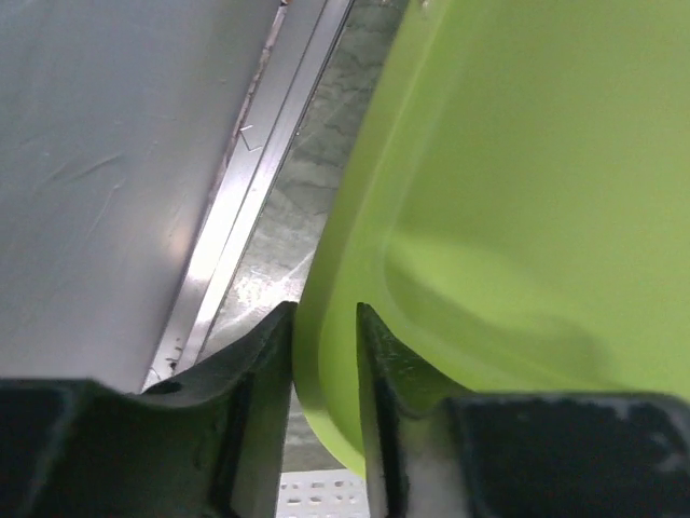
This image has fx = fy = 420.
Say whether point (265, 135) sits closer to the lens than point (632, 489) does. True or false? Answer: False.
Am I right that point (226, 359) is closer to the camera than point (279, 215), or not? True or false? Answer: True.
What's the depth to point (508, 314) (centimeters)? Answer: Along the camera's viewing axis, point (508, 314) is 20.9 centimetres out.
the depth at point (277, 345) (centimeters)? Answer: Point (277, 345) sits 11.7 centimetres from the camera.
